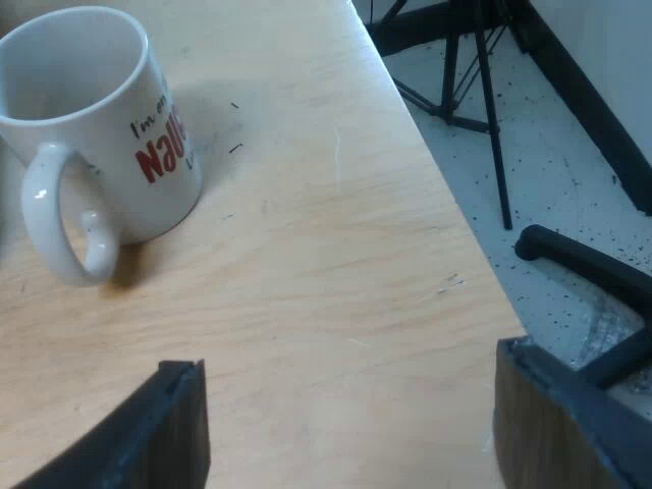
Could you estimate how far pixel column 372, row 202 is from the camera?
13.8 inches
Give the depth of pixel column 177, row 64 relative to the camera.
17.0 inches
Of the two, pixel column 73, row 47 and pixel column 554, row 206, which is closest to the camera?
pixel column 73, row 47
Okay, pixel column 528, row 234 versus pixel column 52, row 448: which one's closer to the camera?
pixel column 52, row 448
Please tell me the depth of pixel column 463, row 311 as seen from the camera.
12.1 inches
